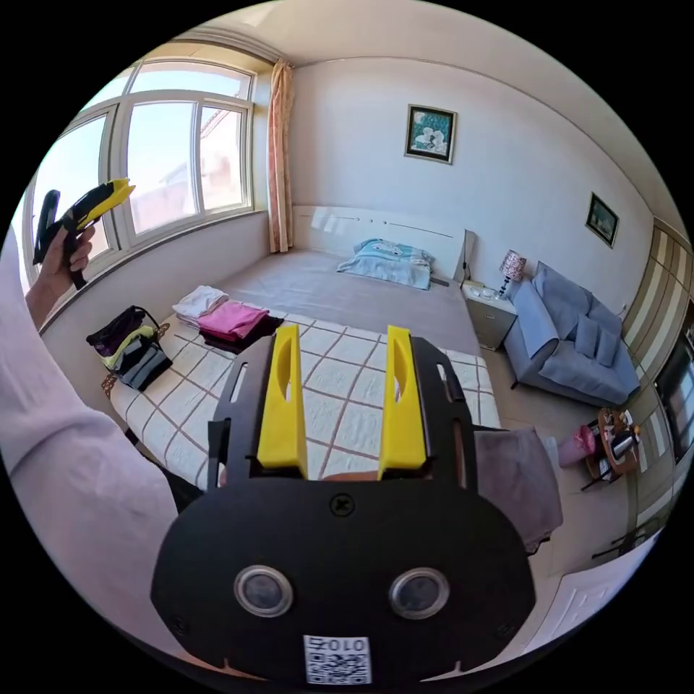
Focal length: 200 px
1. Locate a checked quilt with one point.
<348, 419>
2. What's the depth of the lamp in this frame?
5.3 feet
